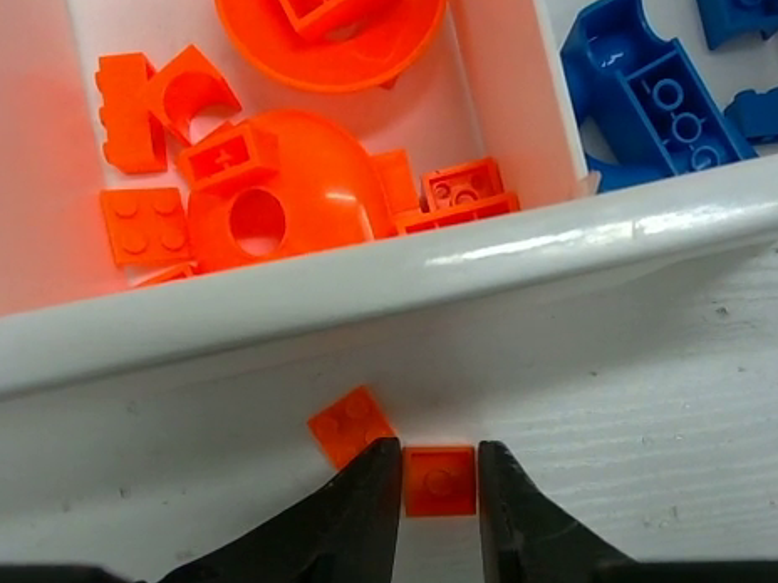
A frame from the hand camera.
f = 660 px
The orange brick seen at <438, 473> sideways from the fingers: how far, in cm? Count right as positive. -0.2
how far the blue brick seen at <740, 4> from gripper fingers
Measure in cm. 12.5
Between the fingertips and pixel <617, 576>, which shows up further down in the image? pixel <617, 576>
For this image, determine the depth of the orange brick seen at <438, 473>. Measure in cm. 15.1
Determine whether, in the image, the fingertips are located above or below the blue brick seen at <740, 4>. below
